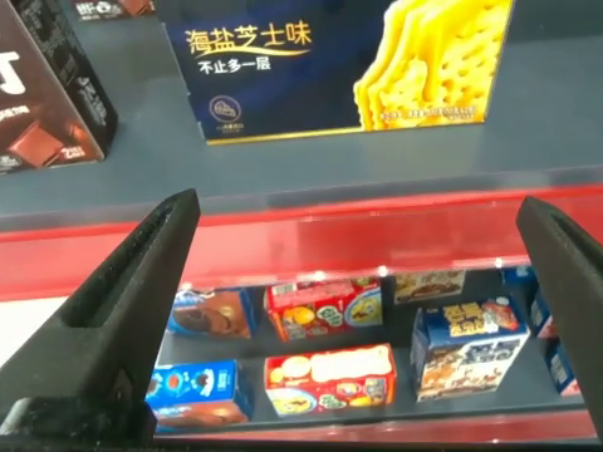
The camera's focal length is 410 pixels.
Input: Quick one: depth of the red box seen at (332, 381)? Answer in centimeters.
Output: approximately 45.1 centimeters
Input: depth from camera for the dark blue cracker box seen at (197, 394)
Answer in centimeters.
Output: approximately 45.7 centimeters
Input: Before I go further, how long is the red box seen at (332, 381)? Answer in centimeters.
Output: approximately 14.2 centimeters
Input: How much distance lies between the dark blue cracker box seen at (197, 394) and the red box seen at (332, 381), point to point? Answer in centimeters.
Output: approximately 15.1 centimeters
